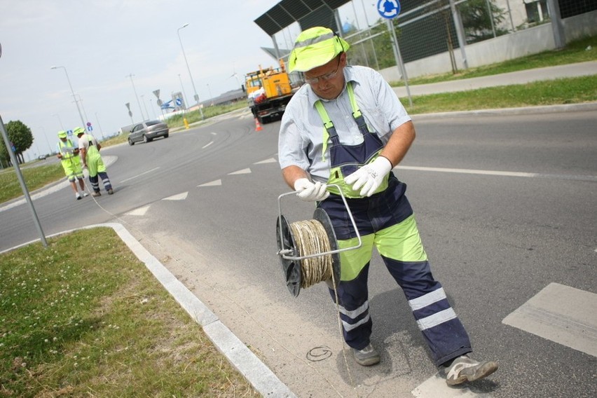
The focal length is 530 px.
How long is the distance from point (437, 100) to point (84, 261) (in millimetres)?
11945

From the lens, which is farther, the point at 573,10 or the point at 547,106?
the point at 573,10

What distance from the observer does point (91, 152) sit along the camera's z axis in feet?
45.1

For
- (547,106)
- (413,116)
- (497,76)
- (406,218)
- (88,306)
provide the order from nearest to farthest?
(406,218), (88,306), (547,106), (413,116), (497,76)

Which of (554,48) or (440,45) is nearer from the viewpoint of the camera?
(554,48)

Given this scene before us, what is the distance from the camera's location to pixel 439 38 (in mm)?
27750

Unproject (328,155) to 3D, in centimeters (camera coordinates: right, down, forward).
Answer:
(17, -25, 307)

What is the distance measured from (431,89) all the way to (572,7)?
20.8 feet

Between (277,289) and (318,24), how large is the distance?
3522 cm

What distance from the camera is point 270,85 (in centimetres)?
2716

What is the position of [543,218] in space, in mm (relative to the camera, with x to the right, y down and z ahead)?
(2483, 195, 5348)

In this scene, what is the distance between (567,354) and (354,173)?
5.47ft

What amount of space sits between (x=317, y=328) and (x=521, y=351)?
1565mm

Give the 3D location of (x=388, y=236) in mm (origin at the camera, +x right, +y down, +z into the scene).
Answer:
(531, 221, 3111)

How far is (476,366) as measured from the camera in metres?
2.87

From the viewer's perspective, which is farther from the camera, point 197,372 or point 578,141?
point 578,141

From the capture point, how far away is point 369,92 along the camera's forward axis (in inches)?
120

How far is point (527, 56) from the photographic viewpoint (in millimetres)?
22125

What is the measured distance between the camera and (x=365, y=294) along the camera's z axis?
3336 millimetres

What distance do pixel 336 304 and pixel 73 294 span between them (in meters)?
3.82

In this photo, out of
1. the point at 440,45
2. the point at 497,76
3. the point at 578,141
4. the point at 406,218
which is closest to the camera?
the point at 406,218

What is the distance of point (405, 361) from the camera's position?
3451mm

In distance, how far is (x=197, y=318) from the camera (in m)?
4.58
